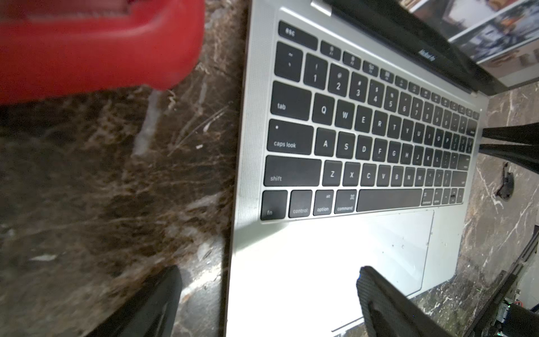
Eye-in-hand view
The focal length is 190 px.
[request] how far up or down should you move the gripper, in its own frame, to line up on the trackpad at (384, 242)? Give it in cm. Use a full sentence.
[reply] The TCP, moving up or down in the gripper's own frame to center on the trackpad at (384, 242), needs to go 4.3 cm down.
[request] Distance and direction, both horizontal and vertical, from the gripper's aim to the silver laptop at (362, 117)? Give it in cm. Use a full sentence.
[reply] To face the silver laptop at (362, 117) head-on, the hand should translate 6.7 cm right and 5.8 cm up.
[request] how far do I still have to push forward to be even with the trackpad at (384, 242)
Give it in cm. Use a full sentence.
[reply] Along the gripper's pointing direction, the trackpad at (384, 242) lies ahead of the fingertips by 5.9 cm.
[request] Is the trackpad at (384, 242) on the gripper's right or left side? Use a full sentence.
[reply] To grasp the trackpad at (384, 242), the jaws have to slide right.
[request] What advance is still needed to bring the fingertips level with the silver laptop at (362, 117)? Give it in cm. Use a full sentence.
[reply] To be level with the silver laptop at (362, 117), the gripper must still advance 7.1 cm.
